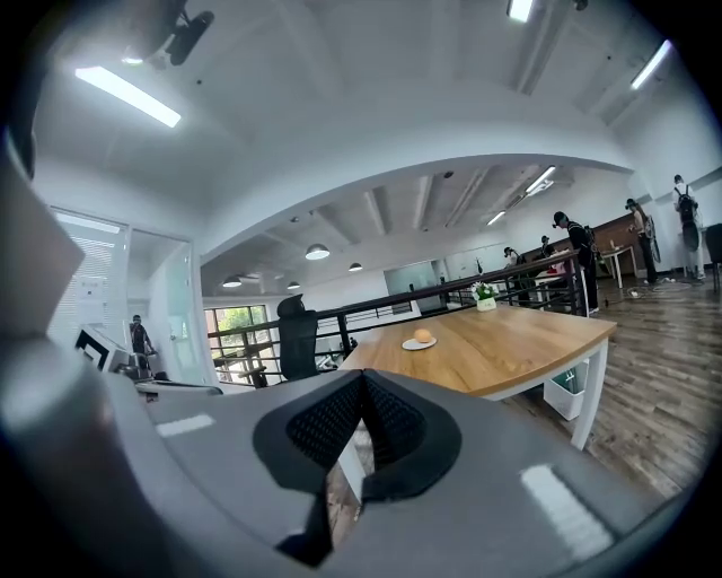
How far from the plate at (413, 347) is the surface at (399, 300)? Approx. 2.5 feet.
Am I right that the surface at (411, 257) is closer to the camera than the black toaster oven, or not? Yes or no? I don't see the black toaster oven anywhere in the frame.
